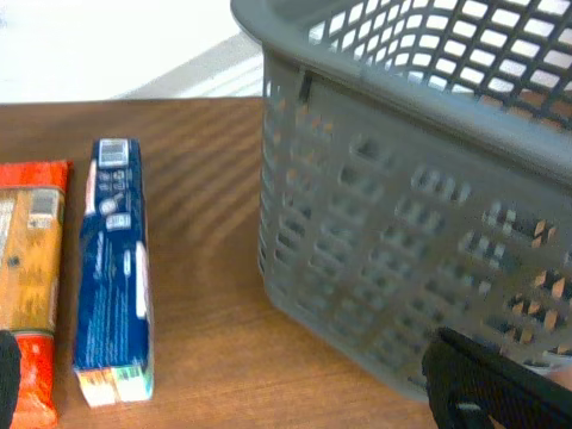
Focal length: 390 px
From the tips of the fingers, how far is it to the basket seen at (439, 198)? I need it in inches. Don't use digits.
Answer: five inches
